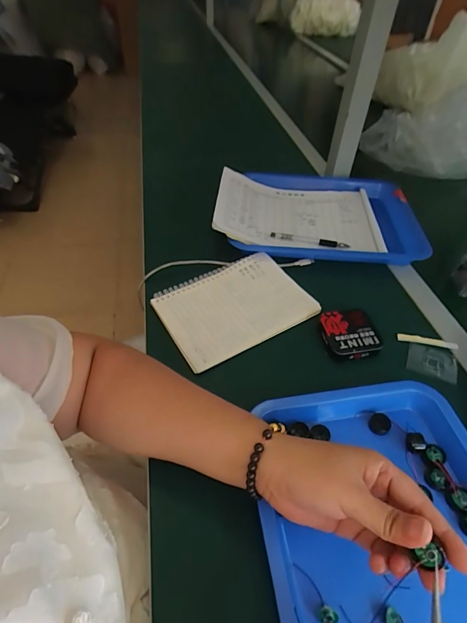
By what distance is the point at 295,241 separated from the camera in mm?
592

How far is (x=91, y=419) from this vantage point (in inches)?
14.34

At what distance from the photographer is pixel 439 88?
3.244ft

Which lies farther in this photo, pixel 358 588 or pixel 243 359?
pixel 243 359

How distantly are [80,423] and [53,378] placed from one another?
0.287 ft

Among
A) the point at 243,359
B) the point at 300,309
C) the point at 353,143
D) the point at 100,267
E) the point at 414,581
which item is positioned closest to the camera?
the point at 414,581

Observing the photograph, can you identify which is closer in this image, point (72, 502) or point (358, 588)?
point (72, 502)

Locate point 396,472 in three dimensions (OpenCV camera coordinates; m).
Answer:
(0.123, 0.122, 0.265)

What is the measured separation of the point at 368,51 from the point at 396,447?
2.004ft

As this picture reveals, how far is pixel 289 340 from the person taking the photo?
46.8cm

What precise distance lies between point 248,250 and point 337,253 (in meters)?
0.144

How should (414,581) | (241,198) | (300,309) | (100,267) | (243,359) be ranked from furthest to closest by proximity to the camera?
(100,267), (241,198), (300,309), (243,359), (414,581)

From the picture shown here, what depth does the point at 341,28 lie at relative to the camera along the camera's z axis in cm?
161.6

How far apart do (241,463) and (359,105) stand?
0.651 meters

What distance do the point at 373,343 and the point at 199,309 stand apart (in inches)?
9.29

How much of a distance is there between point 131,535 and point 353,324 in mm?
350

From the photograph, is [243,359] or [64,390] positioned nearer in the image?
[64,390]

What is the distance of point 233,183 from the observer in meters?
0.639

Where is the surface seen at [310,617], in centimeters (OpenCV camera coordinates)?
(6.1, 24.3, 27.8)

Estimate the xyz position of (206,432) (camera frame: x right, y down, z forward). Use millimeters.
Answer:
(-24, 105, 303)

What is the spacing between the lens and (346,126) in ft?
2.187

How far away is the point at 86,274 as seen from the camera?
1.862m

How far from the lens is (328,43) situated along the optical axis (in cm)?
163.5
